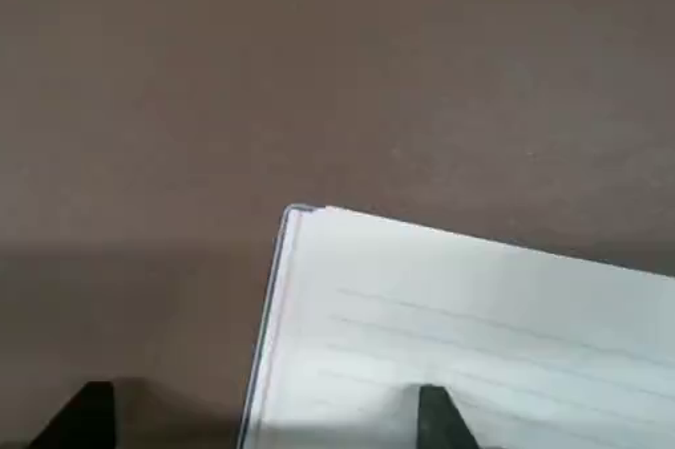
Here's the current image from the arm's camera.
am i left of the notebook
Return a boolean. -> True
